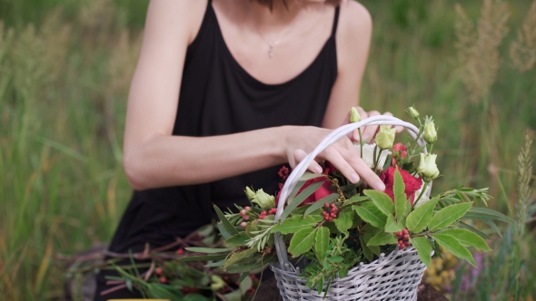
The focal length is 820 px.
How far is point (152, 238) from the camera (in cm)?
184.9
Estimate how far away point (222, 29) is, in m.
1.835
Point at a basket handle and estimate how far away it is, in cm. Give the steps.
Position in the image: (313, 155)
Edge pixels: (275, 220), (384, 115)
Size in the image = sqrt((384 - 275)^2 + (220 - 115)^2) = 151 px
Physical size ≈ 22.5 cm
Distance = focal length * physical size / size in the image = 820 * 22.5 / 151 = 122.2 cm
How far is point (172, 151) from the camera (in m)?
1.528
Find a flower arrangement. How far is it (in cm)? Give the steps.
Position in the image: (357, 216)
Edge pixels: (207, 251), (485, 189)
Size in the image = sqrt((485 - 207)^2 + (251 - 189)^2) = 285 px
Physical size ≈ 42.0 cm
Distance = focal length * physical size / size in the image = 820 * 42.0 / 285 = 120.8 cm
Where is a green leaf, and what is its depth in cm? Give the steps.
Position in the image: (486, 215)
Edge pixels: (465, 213), (514, 222)
Size in the image = sqrt((514 - 465)^2 + (222 - 213)^2) = 50 px
Physical size ≈ 7.7 cm
Distance = focal length * physical size / size in the image = 820 * 7.7 / 50 = 126.3 cm
